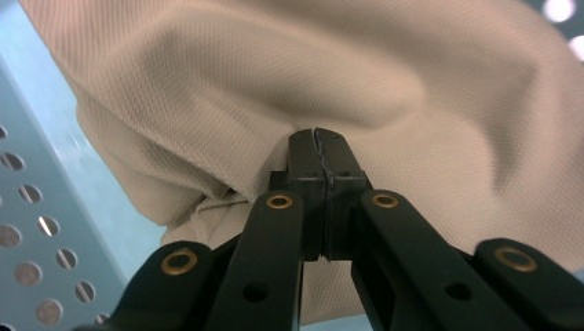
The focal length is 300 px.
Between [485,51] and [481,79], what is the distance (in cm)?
1.5

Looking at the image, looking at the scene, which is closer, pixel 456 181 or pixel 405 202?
pixel 405 202

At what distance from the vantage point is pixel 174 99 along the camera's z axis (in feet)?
0.34

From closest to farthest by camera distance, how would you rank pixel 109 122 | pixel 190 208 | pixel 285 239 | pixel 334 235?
1. pixel 285 239
2. pixel 334 235
3. pixel 109 122
4. pixel 190 208

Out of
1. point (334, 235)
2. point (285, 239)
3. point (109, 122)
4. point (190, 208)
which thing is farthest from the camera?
point (190, 208)

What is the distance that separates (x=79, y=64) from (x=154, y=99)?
28mm

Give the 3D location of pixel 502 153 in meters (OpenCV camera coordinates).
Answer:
(0.088, -0.005, 0.124)

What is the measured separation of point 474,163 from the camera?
0.13 meters

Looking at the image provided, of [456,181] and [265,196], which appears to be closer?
[265,196]

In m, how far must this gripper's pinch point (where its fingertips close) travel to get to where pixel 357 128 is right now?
0.03

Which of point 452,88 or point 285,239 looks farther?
point 452,88

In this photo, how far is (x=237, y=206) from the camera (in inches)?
5.28

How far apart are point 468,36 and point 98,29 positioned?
0.468 ft

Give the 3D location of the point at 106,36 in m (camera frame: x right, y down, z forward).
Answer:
(-0.063, -0.044, 0.101)

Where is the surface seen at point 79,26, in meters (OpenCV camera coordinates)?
(-0.073, -0.047, 0.101)

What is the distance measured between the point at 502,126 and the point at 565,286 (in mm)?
87

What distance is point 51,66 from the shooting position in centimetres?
14.3

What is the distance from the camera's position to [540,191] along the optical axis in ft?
0.39

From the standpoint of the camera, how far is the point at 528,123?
126 millimetres

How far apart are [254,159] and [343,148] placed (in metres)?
0.03

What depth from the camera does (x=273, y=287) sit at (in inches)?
2.05

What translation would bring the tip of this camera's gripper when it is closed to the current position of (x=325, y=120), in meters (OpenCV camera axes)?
(0.004, -0.020, 0.011)

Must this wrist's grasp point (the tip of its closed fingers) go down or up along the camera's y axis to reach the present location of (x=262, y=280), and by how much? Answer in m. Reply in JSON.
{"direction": "down", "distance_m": 0.019}

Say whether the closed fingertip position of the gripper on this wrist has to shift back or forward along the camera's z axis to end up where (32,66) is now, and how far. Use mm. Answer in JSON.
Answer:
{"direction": "forward", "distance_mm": 31}

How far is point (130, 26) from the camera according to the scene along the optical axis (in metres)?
0.10

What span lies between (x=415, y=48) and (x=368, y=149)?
4.4 cm

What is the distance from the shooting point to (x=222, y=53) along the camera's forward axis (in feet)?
0.36
